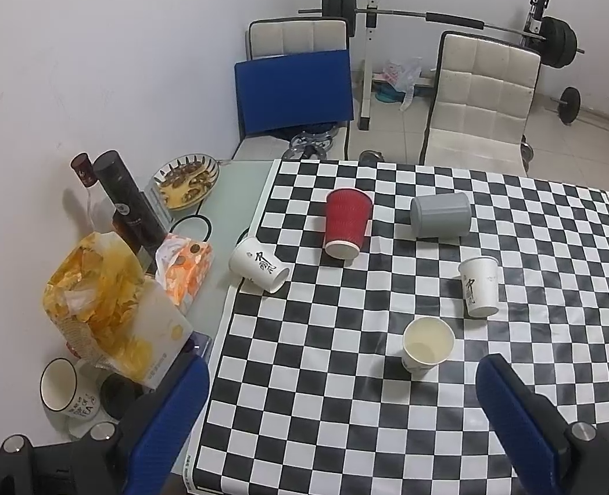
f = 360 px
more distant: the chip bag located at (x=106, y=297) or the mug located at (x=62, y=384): mug
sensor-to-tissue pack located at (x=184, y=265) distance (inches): 25
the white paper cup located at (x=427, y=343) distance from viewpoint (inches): 19
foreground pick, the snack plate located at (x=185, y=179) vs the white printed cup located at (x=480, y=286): white printed cup
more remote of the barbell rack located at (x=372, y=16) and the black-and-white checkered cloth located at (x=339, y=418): barbell rack
